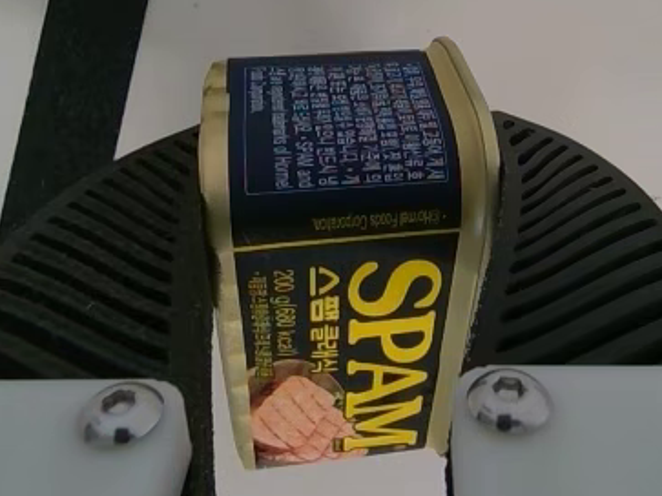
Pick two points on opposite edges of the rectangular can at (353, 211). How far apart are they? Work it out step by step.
True size ≈ 7.7 cm
Endpoints: (339, 54), (377, 455)
Apparent size = sqrt((377 - 339)^2 + (455 - 54)^2) = 403 px
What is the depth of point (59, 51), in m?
0.19
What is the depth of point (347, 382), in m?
0.12
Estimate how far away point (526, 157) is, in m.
0.12
